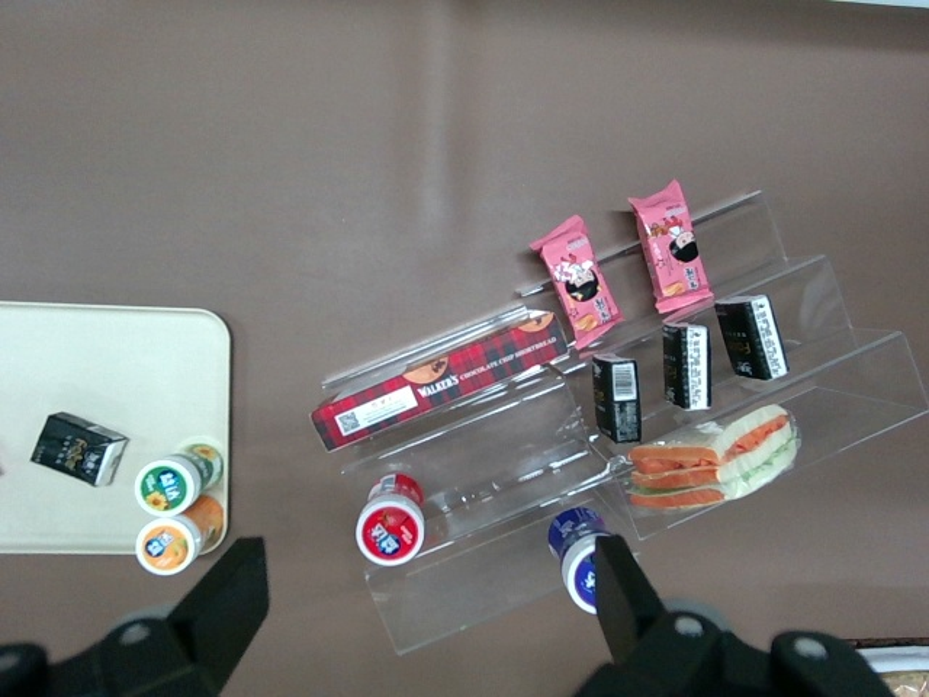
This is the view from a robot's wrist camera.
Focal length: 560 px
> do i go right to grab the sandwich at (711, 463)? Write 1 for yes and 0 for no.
1
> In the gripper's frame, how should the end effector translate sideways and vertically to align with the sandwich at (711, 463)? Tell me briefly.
You'd move 17.8 cm to the right and 5.7 cm down.
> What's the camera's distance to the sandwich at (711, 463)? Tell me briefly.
About 39.0 cm from the camera.
